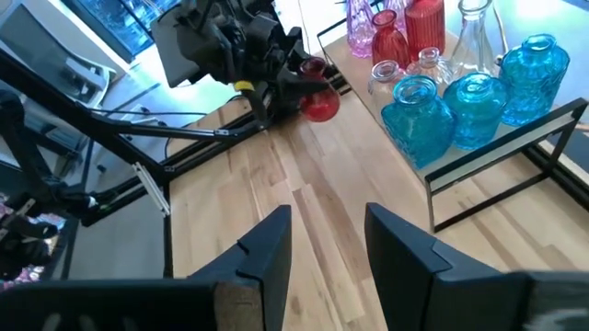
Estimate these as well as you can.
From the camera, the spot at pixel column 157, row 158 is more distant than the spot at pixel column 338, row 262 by 0.33 m.
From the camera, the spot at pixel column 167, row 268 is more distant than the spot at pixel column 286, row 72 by 0.22 m.
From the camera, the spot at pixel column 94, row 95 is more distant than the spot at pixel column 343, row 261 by 1.60 m.
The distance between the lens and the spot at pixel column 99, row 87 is 2.19 m.
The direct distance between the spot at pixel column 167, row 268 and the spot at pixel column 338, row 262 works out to 0.40 m.
